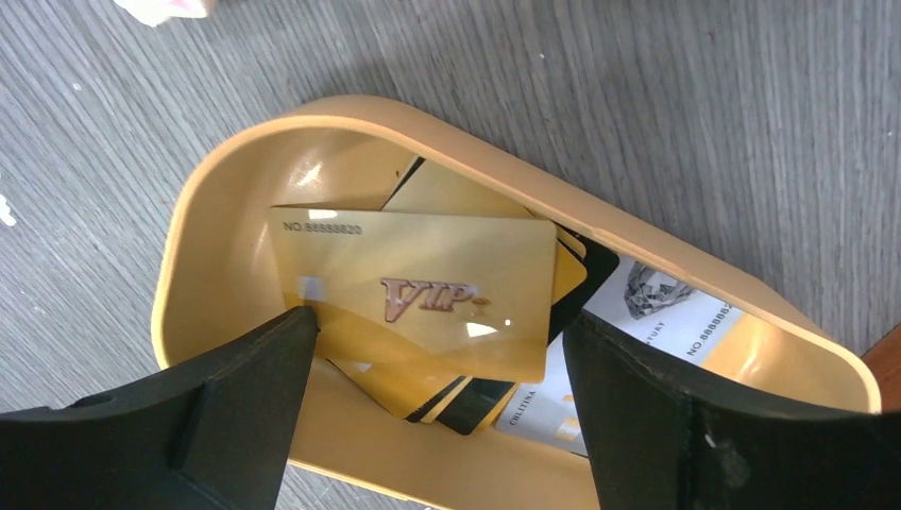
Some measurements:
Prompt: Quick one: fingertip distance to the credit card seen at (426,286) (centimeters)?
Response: Estimated at 2.4 cm.

